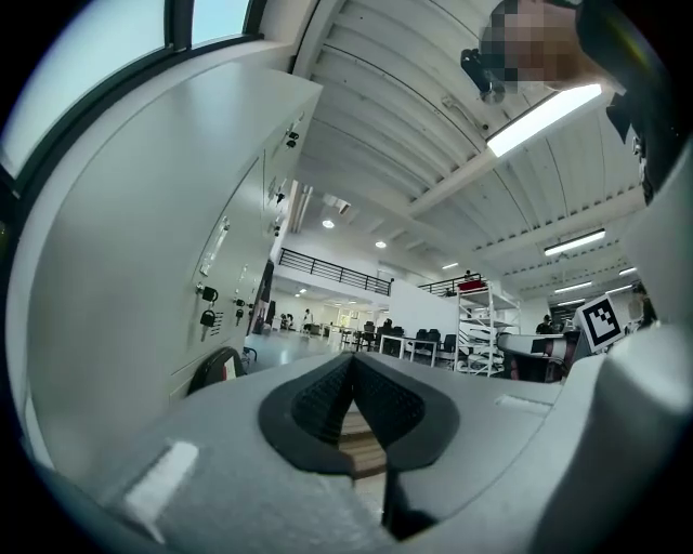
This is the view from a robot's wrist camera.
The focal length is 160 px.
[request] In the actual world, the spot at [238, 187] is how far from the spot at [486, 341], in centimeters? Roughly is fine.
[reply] 303 centimeters
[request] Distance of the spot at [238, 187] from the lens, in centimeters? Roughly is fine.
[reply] 24 centimeters
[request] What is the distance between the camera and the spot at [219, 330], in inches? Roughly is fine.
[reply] 14 inches
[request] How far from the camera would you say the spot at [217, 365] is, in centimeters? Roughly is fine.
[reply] 29 centimeters
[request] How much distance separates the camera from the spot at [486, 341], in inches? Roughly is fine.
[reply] 74 inches
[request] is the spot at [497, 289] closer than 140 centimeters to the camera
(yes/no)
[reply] No
